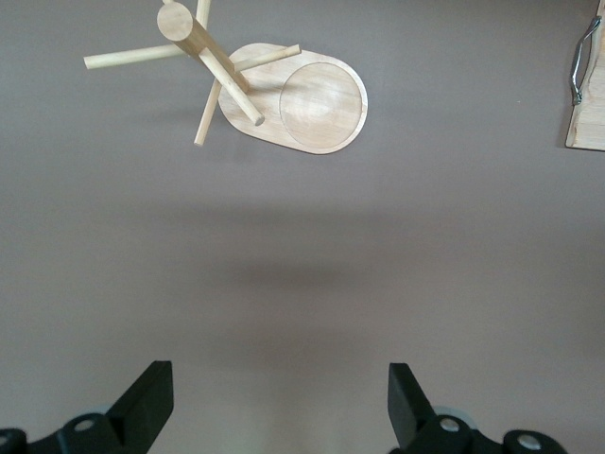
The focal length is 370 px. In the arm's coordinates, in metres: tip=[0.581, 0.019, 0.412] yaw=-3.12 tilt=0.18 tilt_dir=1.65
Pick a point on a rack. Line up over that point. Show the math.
Rack: at (209, 57)
Going straight down, the gripper lands at: (295, 200)
Error right in the picture ~ -0.061 m
Error up in the picture ~ 0.161 m
Picture right, in the arm's axes = (cos(yaw), sin(yaw)) = (cos(-3.12), sin(-3.12)) = (-1.000, -0.022)
Picture up, in the arm's axes = (-sin(yaw), cos(yaw)) = (0.022, -1.000)
Move = error right * picture right + error up * picture up = -0.061 * (-1.000, -0.022) + 0.161 * (0.022, -1.000) = (0.065, -0.160) m
Target = tip + move = (0.581, 0.019) + (0.065, -0.160) = (0.646, -0.141) m
Length of the move = sqrt(0.065**2 + (-0.160)**2) = 0.173 m
Lined up to begin with (within 0.02 m)? 0.173 >= 0.02, so no
